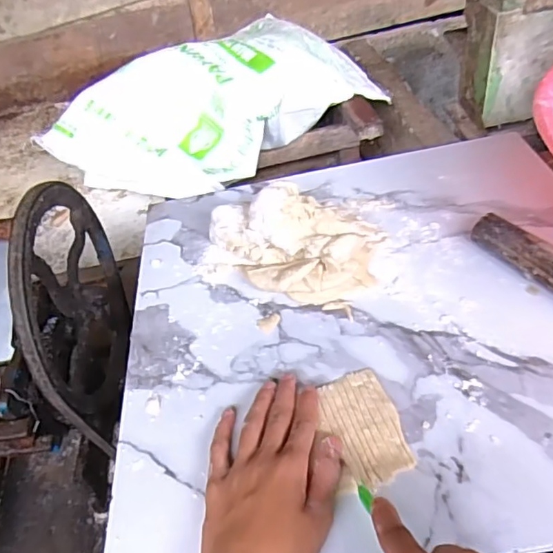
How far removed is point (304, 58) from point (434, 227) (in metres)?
0.67

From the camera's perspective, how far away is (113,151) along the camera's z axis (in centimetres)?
111.0

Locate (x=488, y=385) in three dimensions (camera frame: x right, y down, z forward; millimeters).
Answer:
(173, 89, 432)

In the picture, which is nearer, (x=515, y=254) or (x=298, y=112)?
(x=515, y=254)

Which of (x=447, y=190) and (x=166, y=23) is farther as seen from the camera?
(x=166, y=23)

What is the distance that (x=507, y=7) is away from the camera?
0.89 m

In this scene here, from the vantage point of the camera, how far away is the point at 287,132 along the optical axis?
4.010 feet

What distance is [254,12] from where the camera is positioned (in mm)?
1552

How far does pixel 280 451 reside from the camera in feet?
1.27

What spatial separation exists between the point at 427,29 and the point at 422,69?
0.12m

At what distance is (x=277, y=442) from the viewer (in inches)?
15.70

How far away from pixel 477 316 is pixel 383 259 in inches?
4.55

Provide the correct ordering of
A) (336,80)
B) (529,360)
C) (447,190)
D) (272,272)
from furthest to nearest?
(336,80) > (447,190) > (272,272) > (529,360)

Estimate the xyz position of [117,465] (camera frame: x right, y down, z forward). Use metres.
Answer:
(-0.130, 0.155, 0.431)

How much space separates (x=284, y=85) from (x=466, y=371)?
32.47 inches

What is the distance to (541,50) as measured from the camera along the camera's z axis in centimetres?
95.2

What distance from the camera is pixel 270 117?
43.60 inches

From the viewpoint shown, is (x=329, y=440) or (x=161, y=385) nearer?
(x=329, y=440)

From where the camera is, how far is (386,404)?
16.98 inches

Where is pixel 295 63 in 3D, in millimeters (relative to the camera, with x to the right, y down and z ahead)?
(39, -439, 1103)

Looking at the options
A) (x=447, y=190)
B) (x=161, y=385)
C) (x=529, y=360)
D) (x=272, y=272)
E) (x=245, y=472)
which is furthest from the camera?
(x=447, y=190)

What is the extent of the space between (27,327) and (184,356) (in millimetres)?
141

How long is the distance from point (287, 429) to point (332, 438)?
1.38 inches
